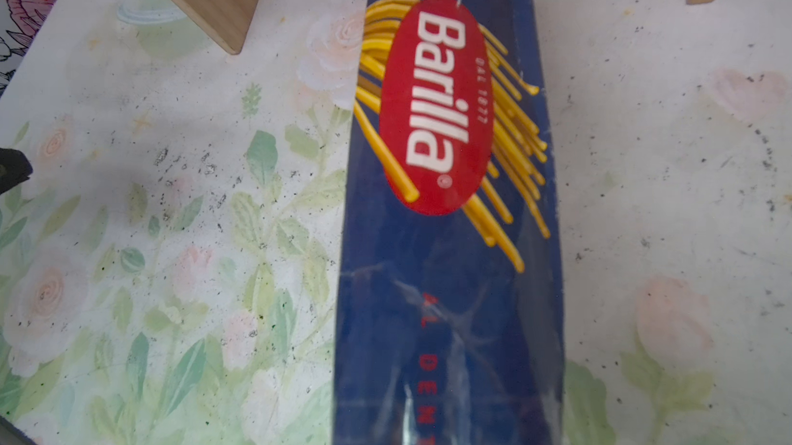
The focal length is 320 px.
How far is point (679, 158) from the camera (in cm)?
18.3
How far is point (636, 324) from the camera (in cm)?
16.8
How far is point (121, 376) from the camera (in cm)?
25.7
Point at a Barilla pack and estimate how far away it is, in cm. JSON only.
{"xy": [449, 341], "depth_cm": 6.2}
